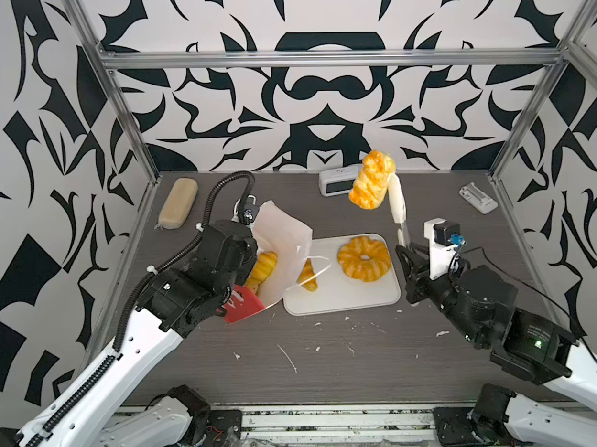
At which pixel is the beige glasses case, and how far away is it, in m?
(181, 195), 1.118 m
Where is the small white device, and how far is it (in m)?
(471, 193), 1.162 m
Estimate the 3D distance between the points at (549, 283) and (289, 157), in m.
0.86
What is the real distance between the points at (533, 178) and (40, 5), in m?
1.33
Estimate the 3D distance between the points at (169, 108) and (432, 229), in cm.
85.9
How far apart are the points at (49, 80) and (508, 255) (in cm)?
124.6
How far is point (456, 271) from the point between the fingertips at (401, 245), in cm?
10.6
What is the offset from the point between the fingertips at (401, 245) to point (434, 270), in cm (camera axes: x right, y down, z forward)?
2.4, 2.8, -10.4
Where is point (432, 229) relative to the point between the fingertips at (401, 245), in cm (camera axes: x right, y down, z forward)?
1.8, -3.6, -11.4
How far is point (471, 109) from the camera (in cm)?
108.8
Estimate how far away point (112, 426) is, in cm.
52.5
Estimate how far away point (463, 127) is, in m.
1.15
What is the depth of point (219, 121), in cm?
111.5
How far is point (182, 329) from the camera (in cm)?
47.6
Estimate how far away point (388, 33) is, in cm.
92.0
